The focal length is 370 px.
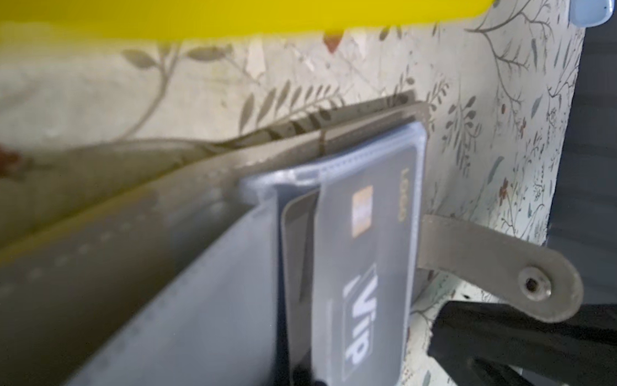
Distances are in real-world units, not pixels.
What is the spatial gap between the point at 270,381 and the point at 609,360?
10.7 centimetres

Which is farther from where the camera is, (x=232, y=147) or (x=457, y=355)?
(x=457, y=355)

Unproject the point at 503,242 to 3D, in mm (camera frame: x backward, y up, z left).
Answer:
(-124, -15, -63)

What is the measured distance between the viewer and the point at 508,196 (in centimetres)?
27.7

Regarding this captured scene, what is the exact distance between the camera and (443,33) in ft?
0.45

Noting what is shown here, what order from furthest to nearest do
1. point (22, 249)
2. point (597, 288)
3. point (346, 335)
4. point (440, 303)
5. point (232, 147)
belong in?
point (597, 288)
point (440, 303)
point (346, 335)
point (232, 147)
point (22, 249)

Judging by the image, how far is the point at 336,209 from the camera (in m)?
0.09

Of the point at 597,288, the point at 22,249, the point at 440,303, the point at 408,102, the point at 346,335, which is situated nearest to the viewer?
the point at 22,249

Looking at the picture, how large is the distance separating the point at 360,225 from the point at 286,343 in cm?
3.3

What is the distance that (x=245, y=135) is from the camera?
0.246ft

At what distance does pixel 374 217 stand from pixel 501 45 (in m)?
0.15

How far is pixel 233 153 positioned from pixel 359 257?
0.150 ft

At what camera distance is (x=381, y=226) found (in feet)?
0.35

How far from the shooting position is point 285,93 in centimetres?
8.1

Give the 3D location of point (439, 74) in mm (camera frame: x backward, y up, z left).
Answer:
(-143, 42, -49)

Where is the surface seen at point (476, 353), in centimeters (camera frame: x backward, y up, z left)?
(-13.8, -5.5, -6.1)

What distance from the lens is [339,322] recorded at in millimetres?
98

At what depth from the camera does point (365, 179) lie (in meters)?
0.09

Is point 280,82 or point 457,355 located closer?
point 280,82

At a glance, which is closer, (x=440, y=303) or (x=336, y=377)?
(x=336, y=377)

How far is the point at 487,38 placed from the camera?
0.18 m

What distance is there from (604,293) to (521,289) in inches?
20.24

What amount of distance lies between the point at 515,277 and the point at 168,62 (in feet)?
0.38
